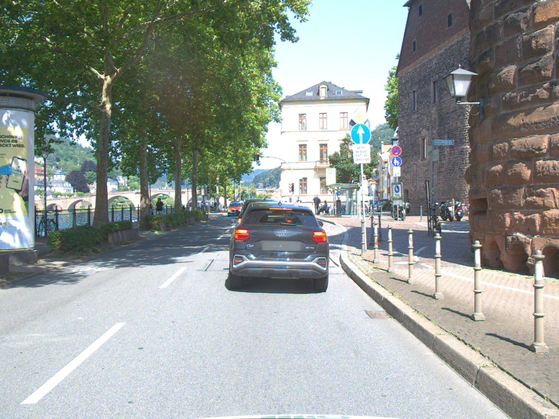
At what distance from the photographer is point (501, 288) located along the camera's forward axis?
8711mm

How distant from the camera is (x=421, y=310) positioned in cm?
741

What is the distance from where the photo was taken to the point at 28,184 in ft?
47.6

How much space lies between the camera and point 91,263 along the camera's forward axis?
15.0 meters

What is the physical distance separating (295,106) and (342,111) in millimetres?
6160

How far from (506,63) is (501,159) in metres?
1.71

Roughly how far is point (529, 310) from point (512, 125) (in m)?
4.40

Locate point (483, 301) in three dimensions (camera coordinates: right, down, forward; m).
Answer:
(2.77, 1.20, 7.69)

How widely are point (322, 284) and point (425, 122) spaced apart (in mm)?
46004

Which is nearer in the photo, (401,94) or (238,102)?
(238,102)

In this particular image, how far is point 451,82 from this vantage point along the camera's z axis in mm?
11184

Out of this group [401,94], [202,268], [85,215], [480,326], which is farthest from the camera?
[401,94]

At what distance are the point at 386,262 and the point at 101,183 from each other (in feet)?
48.0

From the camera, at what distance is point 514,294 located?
8083 mm

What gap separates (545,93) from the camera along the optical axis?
379 inches

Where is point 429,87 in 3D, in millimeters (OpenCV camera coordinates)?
(13824, -10752, 52106)

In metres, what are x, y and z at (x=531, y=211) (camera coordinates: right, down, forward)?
(4.44, 0.04, 9.98)

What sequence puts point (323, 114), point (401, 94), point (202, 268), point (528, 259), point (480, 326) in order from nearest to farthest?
point (480, 326)
point (528, 259)
point (202, 268)
point (401, 94)
point (323, 114)

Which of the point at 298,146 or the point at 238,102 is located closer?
the point at 238,102

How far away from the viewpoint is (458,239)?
19.6m

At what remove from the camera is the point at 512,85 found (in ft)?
33.8

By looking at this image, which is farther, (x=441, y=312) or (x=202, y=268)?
(x=202, y=268)

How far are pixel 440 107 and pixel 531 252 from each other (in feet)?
137
